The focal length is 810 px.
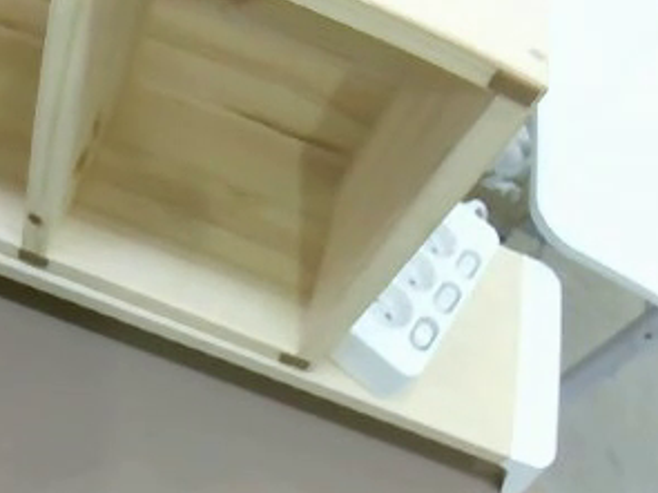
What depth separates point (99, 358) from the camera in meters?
0.552

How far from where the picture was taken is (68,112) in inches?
16.03

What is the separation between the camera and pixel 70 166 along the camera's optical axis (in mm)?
461

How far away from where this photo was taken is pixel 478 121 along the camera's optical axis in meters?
0.361

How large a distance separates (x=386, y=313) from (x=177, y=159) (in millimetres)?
190

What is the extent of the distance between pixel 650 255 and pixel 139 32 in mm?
643

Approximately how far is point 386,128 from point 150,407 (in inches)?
10.01

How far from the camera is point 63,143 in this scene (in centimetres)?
42.5

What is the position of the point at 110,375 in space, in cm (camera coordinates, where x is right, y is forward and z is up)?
(-15.3, 54.8, -9.0)

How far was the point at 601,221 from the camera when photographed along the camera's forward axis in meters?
0.904

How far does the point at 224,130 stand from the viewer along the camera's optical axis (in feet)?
2.032

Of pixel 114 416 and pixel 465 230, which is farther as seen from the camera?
pixel 465 230

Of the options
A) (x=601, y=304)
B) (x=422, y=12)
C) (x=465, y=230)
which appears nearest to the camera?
(x=422, y=12)

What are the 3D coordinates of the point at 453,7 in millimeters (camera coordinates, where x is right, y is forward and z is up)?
(57, 344, 105)

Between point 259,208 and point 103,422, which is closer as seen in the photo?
point 103,422

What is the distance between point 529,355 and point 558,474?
1300 mm

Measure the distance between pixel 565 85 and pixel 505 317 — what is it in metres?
0.497

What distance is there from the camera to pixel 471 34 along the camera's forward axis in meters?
0.337

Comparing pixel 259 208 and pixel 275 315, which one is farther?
pixel 259 208

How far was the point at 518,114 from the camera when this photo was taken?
0.351 meters

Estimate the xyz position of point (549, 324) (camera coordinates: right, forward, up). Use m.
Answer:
(0.191, 0.677, -0.063)

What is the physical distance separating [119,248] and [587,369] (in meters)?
0.849

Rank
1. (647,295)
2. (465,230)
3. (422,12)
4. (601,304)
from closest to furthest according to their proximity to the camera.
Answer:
(422,12) < (465,230) < (647,295) < (601,304)
